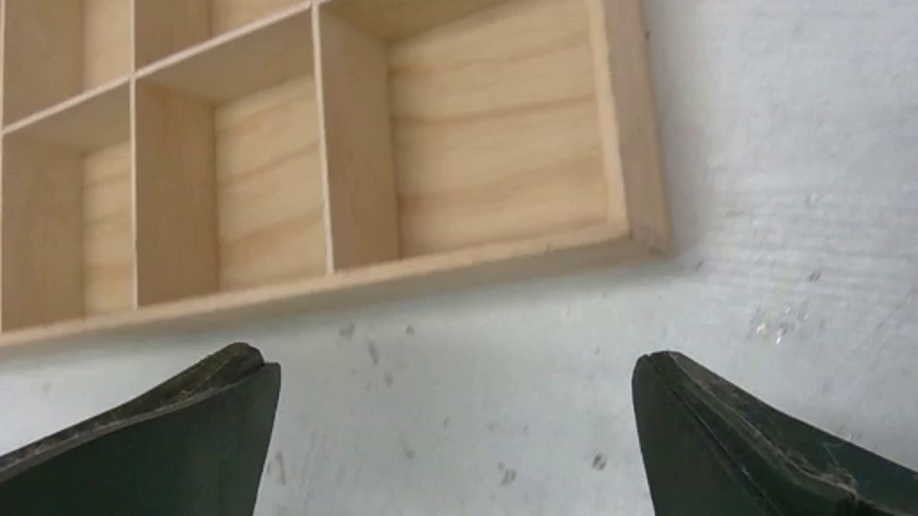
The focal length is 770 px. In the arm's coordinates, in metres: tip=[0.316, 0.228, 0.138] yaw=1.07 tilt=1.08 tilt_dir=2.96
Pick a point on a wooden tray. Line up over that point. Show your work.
Wooden tray: at (278, 92)
Going straight down, the gripper lands at: (653, 360)
Offset right in the picture ≈ -0.177 m
Offset up in the picture ≈ 0.127 m
Picture right, in the arm's axes = (cos(yaw), sin(yaw)) = (cos(1.07), sin(1.07)) = (0.480, 0.877)
Picture up, in the arm's axes = (-sin(yaw), cos(yaw)) = (-0.877, 0.480)
Move = offset right × picture right + offset up × picture up = -0.177 × (0.480, 0.877) + 0.127 × (-0.877, 0.480) = (-0.196, -0.094) m
New position = tip + move = (0.316, 0.228) + (-0.196, -0.094) = (0.120, 0.134) m
Length of the move = √((-0.196)² + (-0.094)²) = 0.217 m
Lined up before moving (within 0.02 m)? 0.217 ≥ 0.02, so no
